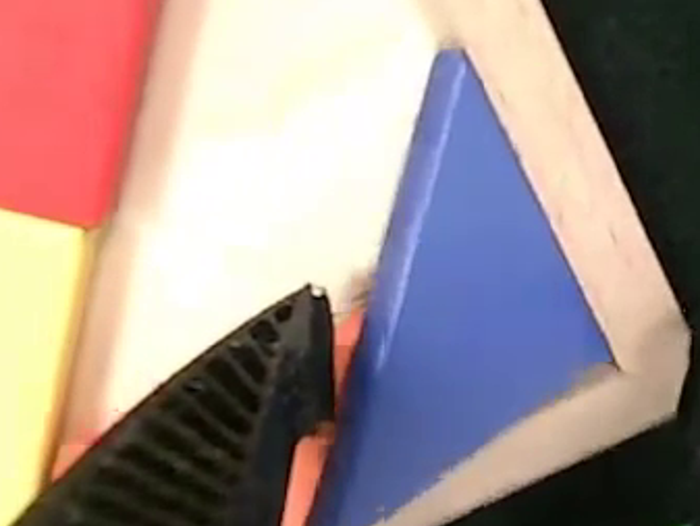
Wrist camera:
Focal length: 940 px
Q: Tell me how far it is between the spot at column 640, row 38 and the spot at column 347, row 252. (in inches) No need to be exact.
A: 2 in
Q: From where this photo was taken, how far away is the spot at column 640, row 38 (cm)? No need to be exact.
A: 12 cm
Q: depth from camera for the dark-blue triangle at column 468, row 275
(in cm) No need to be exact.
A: 12 cm
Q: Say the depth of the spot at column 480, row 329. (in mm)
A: 127 mm
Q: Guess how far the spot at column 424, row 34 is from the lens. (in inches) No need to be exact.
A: 5 in
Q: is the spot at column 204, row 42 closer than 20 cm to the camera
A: yes
